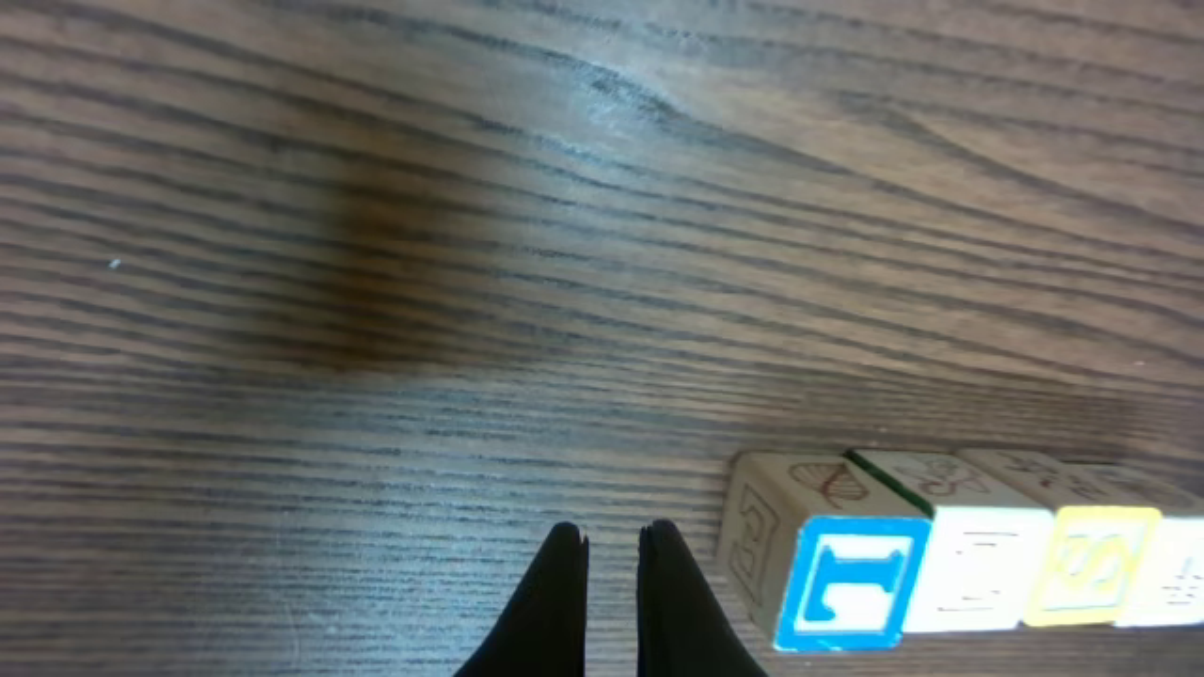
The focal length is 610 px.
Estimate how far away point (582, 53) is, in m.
0.113
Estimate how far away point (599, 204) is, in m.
0.121
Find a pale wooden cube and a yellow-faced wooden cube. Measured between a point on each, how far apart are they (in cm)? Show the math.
Pale wooden cube: pixel (821, 536), depth ≈ 11.6 cm
Yellow-faced wooden cube: pixel (1105, 527), depth ≈ 13.3 cm
Gap across the image ≈ 6.9 cm
Depth gap = 13.3 - 11.6 = 1.7 cm
Distance = √(gap across the image² + depth gap²) = √(6.9² + 1.7²) = 7.1 cm
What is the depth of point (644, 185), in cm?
12.2
